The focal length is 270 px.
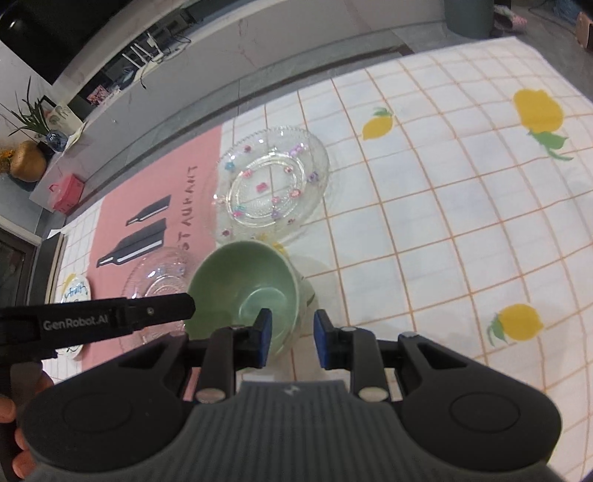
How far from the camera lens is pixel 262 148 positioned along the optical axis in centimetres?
31.6

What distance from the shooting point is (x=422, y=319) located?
0.617ft

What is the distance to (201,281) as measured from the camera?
0.20 meters

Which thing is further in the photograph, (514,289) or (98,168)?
(98,168)

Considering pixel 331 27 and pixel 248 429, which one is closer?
pixel 248 429

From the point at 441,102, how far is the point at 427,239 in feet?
0.56

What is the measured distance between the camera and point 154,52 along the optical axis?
1073 millimetres

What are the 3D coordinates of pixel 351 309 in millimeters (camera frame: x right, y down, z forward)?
(47, 46, 212)

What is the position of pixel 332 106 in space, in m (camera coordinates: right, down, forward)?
(0.048, -0.173, 0.302)

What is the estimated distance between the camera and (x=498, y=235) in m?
0.18

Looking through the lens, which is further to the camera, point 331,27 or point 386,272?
point 331,27

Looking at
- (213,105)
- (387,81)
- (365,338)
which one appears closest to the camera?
(365,338)

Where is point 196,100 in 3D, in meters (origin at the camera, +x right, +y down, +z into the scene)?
(-0.506, -0.792, 1.261)

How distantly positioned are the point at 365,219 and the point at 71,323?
8.82 inches

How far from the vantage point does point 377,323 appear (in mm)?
201

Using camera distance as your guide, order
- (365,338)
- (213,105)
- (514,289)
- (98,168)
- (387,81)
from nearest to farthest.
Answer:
(365,338)
(514,289)
(387,81)
(213,105)
(98,168)

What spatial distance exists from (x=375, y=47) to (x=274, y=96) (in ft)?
1.67

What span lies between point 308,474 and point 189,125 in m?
1.42

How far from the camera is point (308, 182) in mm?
272

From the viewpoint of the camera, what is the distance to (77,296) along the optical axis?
37.5cm

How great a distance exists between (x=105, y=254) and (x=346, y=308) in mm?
384

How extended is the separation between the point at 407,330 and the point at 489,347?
6.8 cm

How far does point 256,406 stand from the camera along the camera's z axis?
5.2cm
